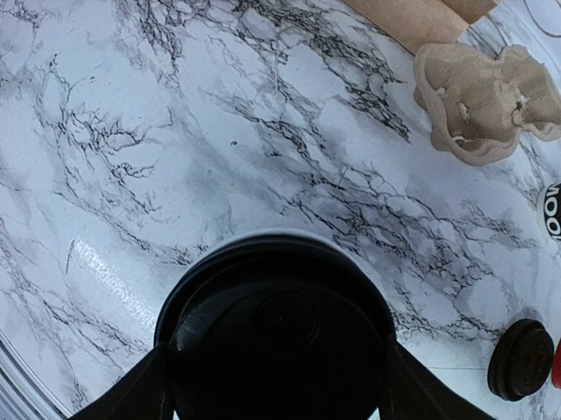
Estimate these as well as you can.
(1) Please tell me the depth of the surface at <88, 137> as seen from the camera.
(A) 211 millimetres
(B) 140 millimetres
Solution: A
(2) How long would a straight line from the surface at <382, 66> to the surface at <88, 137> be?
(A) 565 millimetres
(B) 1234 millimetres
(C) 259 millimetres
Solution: C
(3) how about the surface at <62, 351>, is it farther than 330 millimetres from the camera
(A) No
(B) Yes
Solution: A
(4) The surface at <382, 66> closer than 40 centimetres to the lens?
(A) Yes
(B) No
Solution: A
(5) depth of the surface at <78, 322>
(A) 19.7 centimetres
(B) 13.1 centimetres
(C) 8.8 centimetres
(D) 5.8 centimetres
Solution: A
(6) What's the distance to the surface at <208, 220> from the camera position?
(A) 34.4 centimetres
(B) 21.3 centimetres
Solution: B
